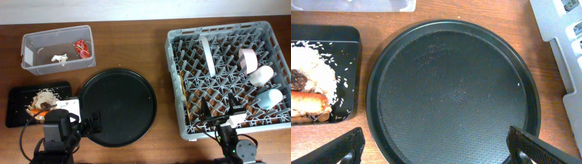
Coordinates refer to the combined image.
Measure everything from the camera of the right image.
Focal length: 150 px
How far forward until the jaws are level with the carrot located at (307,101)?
0.139m.
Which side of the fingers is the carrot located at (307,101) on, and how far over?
0.221m to the left.
